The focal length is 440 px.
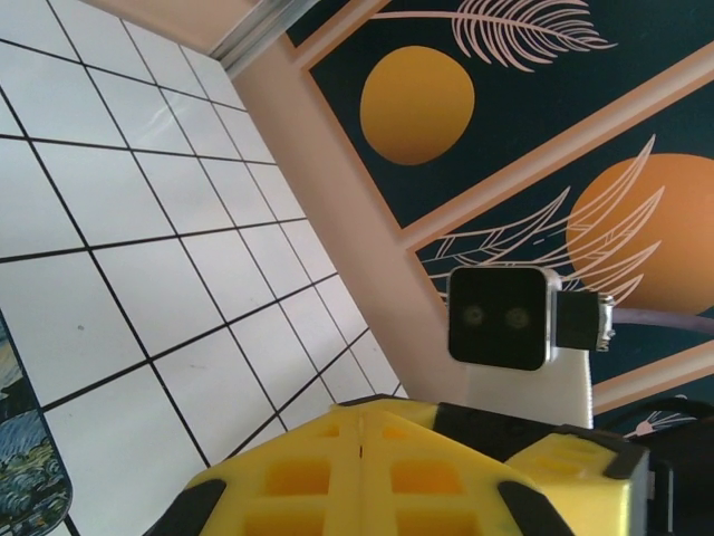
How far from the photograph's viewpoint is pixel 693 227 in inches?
22.97

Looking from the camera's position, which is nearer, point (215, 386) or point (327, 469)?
point (327, 469)

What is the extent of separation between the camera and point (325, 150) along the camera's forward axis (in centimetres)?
74.1

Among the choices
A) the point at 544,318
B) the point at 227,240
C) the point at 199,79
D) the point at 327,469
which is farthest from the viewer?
the point at 199,79

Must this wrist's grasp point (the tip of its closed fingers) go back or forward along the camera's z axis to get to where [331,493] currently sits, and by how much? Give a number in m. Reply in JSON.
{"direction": "back", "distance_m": 0.033}

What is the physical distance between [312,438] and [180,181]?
0.462m

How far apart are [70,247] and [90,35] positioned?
0.285 metres

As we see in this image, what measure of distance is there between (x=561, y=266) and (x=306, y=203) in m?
0.408

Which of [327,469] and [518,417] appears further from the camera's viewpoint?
[518,417]

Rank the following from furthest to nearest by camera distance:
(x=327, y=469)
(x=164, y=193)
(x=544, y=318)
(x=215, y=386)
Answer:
(x=164, y=193) → (x=215, y=386) → (x=544, y=318) → (x=327, y=469)

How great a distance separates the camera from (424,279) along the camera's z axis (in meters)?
0.718

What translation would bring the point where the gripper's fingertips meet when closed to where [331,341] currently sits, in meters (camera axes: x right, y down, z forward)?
(-0.032, 0.059, 0.493)

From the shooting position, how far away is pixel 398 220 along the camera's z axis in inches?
28.28

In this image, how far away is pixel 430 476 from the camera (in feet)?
0.235

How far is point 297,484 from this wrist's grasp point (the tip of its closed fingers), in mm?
24

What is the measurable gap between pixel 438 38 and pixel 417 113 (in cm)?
11.0

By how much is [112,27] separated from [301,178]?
330 millimetres

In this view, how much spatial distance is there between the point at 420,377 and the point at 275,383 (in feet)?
1.149

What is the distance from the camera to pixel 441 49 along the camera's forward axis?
656mm

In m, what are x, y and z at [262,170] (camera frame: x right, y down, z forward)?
(-0.137, -0.149, 0.659)

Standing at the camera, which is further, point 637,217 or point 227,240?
point 637,217

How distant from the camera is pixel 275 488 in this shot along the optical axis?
0.228ft

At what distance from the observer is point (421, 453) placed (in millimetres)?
71

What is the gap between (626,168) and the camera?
0.598 meters

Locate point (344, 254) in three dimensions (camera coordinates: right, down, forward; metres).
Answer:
(-0.018, -0.028, 0.740)

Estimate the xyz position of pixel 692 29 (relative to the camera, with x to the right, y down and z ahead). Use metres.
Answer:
(0.423, -0.301, 0.549)

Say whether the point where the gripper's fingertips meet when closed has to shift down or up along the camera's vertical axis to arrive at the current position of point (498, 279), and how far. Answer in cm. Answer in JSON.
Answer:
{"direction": "up", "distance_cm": 3.0}
